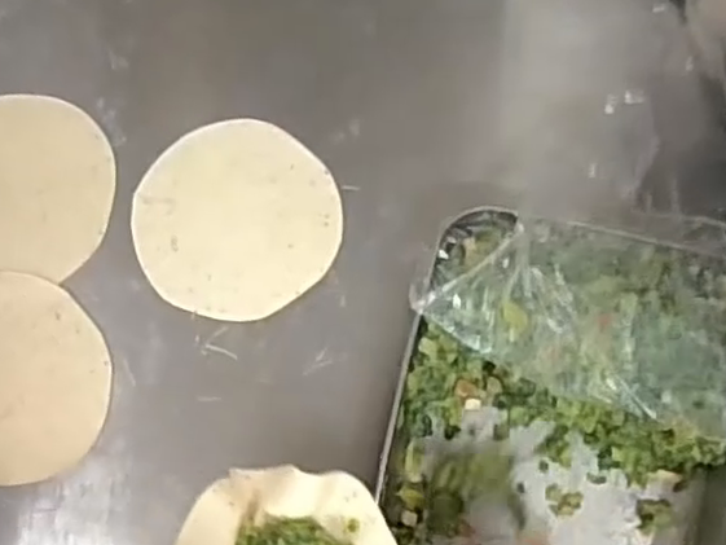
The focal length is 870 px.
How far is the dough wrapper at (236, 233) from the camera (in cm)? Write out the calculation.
Endpoints: (131, 221), (343, 221)
True size ≈ 14.0 cm
Size in pixels = 343 − 131 = 212 px
Distance from the camera = focal length × true size ÷ size in pixels = 870 × 14.0 ÷ 212 = 57.5 cm
